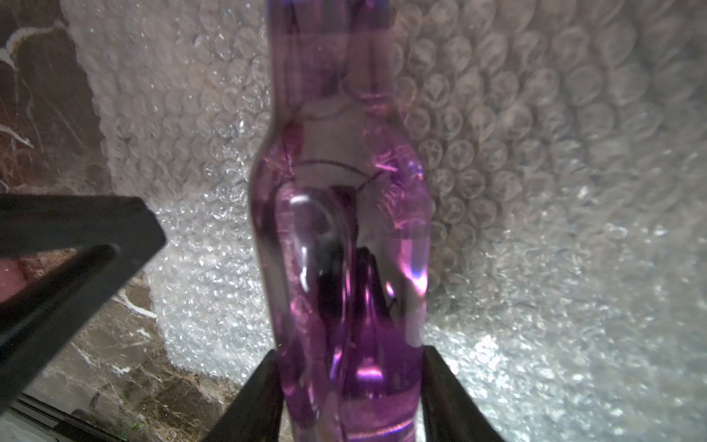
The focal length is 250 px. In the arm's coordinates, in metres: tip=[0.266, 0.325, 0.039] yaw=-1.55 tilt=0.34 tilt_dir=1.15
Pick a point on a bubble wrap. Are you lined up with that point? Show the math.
Bubble wrap: at (551, 95)
Spot straight below the gripper: (371, 311)
Offset right in the image: about 0.056 m
Offset up in the image: about 0.088 m
Image right, in the arm's axes = (cos(yaw), sin(yaw)) = (cos(-1.55), sin(-1.55)) = (0.021, -1.000)
Image up, in the arm's axes = (-sin(yaw), cos(yaw)) = (1.000, 0.021)
Move = offset right * image right + offset up * image up = 0.056 * (0.021, -1.000) + 0.088 * (1.000, 0.021) = (0.089, -0.054) m
New position = tip + move = (0.266, 0.325) + (0.089, -0.054) = (0.355, 0.271) m
Length of the move = sqrt(0.089^2 + (-0.054)^2) = 0.104 m
Lined up (within 0.02 m)? 0.104 >= 0.02, so no
